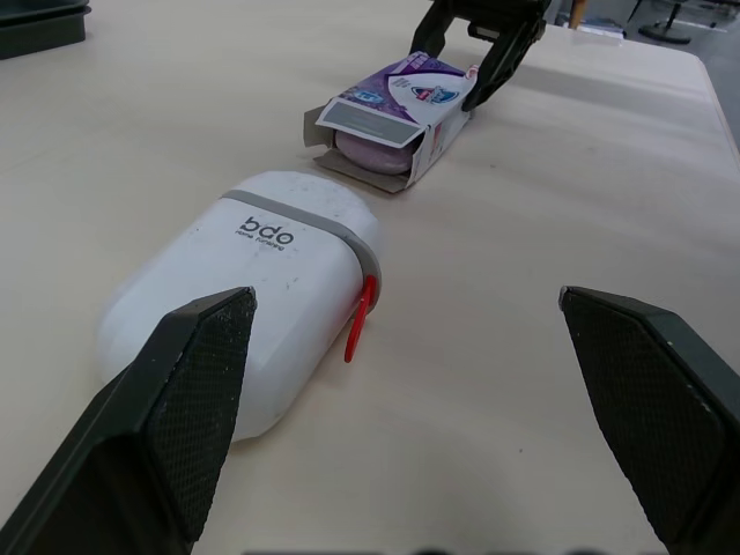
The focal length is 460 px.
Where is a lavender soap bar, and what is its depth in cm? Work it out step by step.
Location: (372, 152)
Endpoints: (337, 148), (412, 160)
Size in the image = √((412 - 337)² + (160 - 148)²) = 76 px
Actual size ≈ 4.3 cm
Distance = focal length × actual size / size in the image = 460 × 4.3 / 76 = 26.0 cm
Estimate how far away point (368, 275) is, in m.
0.154
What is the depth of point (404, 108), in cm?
25.4
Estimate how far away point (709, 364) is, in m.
0.065
